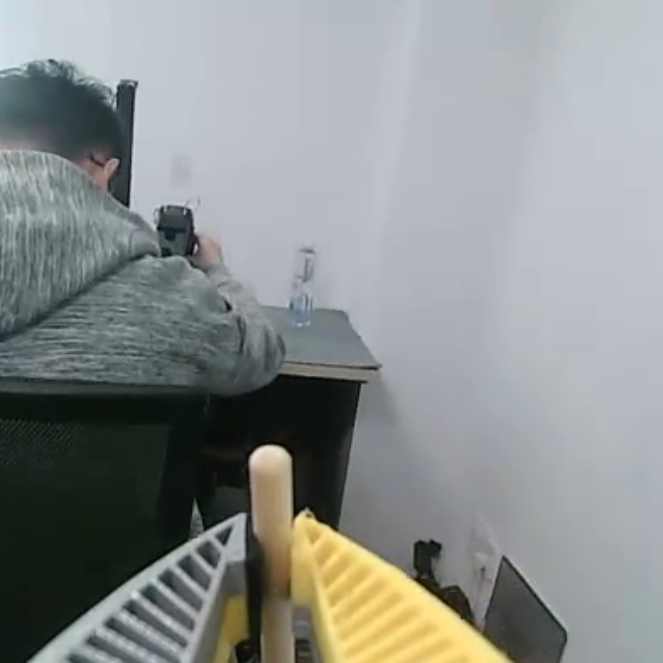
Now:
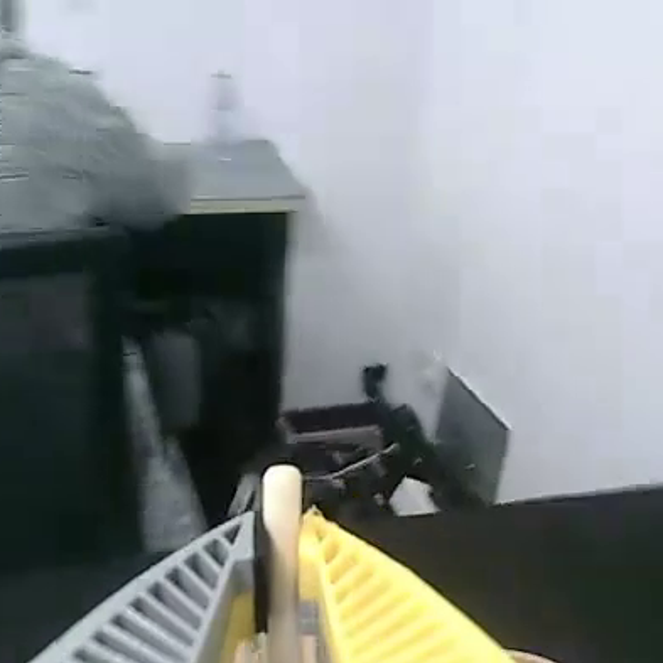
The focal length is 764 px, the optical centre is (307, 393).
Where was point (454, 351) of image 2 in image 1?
[508, 537]
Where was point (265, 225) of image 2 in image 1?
[338, 392]
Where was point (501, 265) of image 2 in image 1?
[567, 459]
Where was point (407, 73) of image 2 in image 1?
[485, 267]
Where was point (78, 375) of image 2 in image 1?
[145, 522]
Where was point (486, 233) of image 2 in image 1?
[553, 425]
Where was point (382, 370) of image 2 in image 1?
[436, 547]
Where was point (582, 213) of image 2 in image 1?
[654, 419]
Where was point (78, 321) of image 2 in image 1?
[155, 470]
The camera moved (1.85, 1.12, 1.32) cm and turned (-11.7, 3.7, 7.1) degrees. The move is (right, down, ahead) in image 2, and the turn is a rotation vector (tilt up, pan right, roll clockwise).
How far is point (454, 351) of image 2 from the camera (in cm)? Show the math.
In image 1: (508, 537)
Lens distortion: small
Without the rotation = (508, 537) rotated by (11.7, -3.7, -7.1) degrees = (460, 357)
Parallax in x = 460 - 454 = 6 px, too small to triangulate
Depth ≈ 151.1 cm
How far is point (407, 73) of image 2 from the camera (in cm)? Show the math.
In image 1: (485, 267)
Lens distortion: small
Without the rotation = (485, 267) rotated by (11.7, -3.7, -7.1) degrees = (415, 82)
Parallax in y = 82 - 73 = 9 px, too small to triangulate
Depth ≈ 158.5 cm
